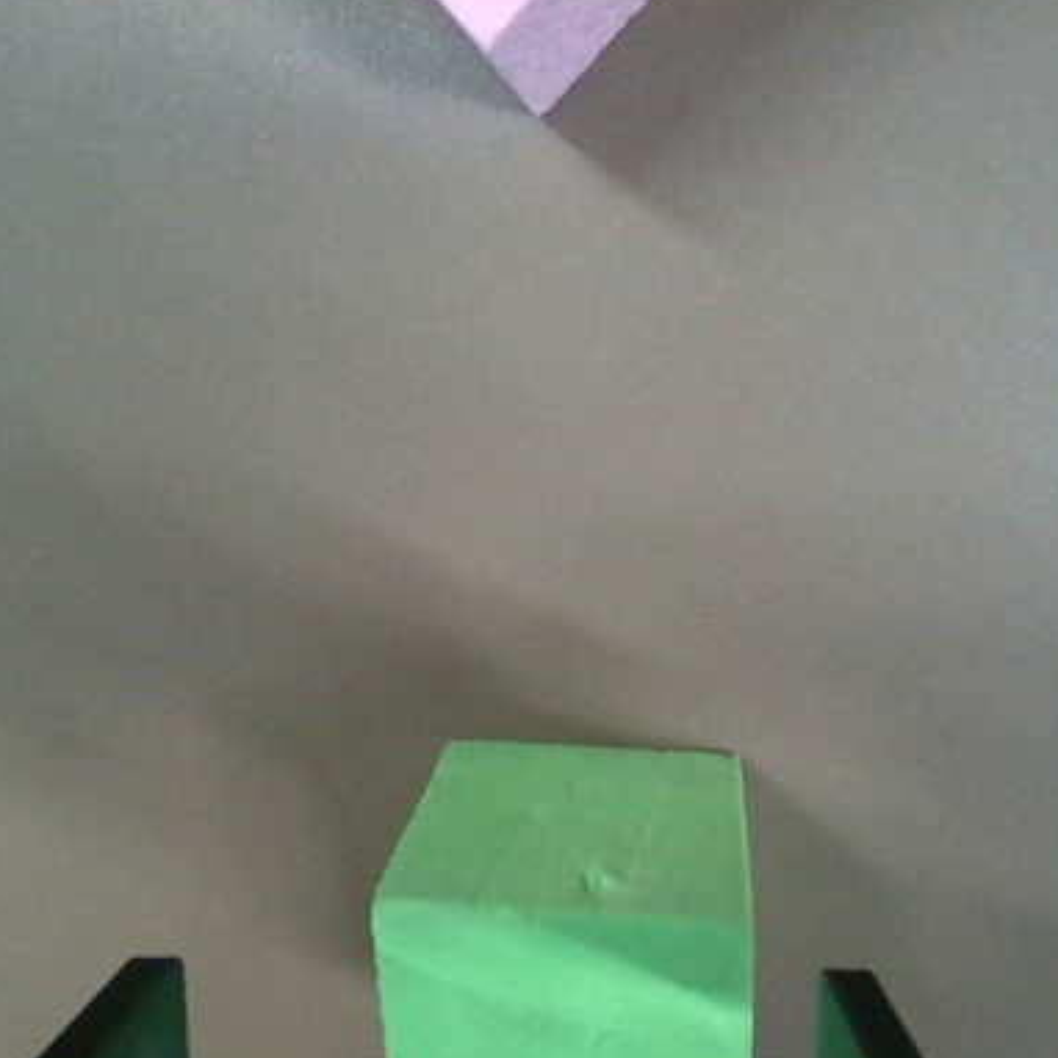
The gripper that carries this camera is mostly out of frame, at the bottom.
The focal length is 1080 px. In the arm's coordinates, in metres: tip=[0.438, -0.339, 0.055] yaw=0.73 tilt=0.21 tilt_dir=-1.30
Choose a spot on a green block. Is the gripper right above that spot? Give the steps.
Green block: pixel (569, 992)
Spot straight below the gripper: (507, 1004)
Gap right in the picture ≈ 0.010 m
Gap up in the picture ≈ 0.002 m
Picture right, in the arm's axes = (cos(yaw), sin(yaw)) = (cos(0.73), sin(0.73)) = (0.745, 0.667)
Picture up, in the arm's axes = (-sin(yaw), cos(yaw)) = (-0.667, 0.745)
Move = gap right * picture right + gap up * picture up = 0.010 * (0.745, 0.667) + 0.002 * (-0.667, 0.745) = (0.006, 0.008) m
New position = tip + move = (0.438, -0.339) + (0.006, 0.008) = (0.444, -0.331) m
Length of the move = sqrt(0.006^2 + 0.008^2) = 0.010 m
Lined up (within 0.02 m)? 0.010 < 0.02, so yes
